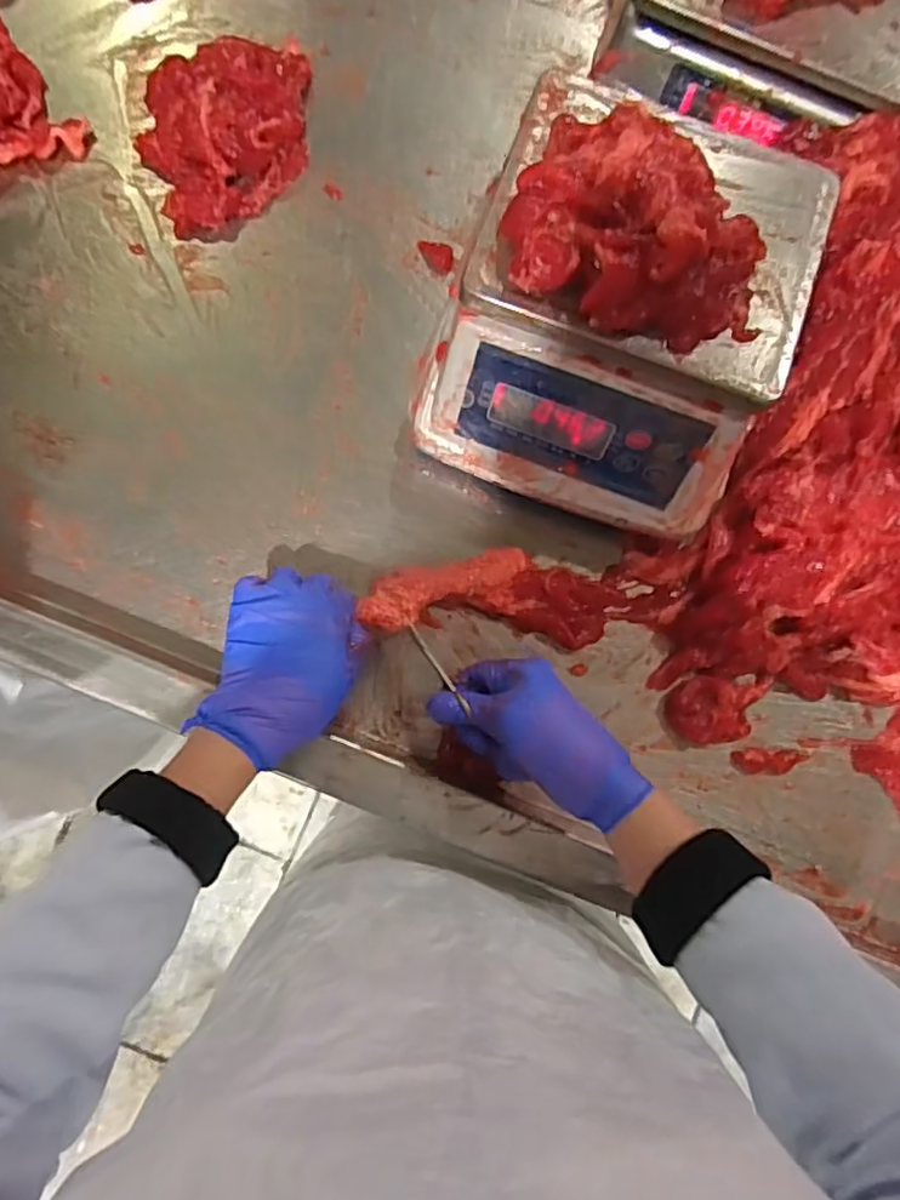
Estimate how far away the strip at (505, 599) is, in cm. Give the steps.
Edges: (362, 599), (681, 603)
Physical size ≈ 24.5 cm
Size in pixels = √((681 − 362)² + (603 − 599)²) = 319 px
Focal length ≈ 700 px
Distance = focal length × physical size / size in pixels = 700 × 24.5 / 319 = 53.8 cm
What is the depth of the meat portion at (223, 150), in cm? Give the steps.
Edges: (223, 35), (223, 237)
Physical size ≈ 16.6 cm
Size in pixels = 237 − 35 = 202 px
Distance = focal length × physical size / size in pixels = 700 × 16.6 / 202 = 57.5 cm
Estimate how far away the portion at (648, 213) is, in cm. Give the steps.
Edges: (499, 238), (762, 239)
Physical size ≈ 15.6 cm
Size in pixels = √((762 − 499)² + (239 − 238)²) = 263 px
Distance = focal length × physical size / size in pixels = 700 × 15.6 / 263 = 41.5 cm
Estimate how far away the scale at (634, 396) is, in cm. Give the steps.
Edges: (700, 122), (553, 507)
Physical size ≈ 28.6 cm
Size in pixels = √((700 − 553)² + (507 − 122)²) = 412 px
Distance = focal length × physical size / size in pixels = 700 × 28.6 / 412 = 48.6 cm
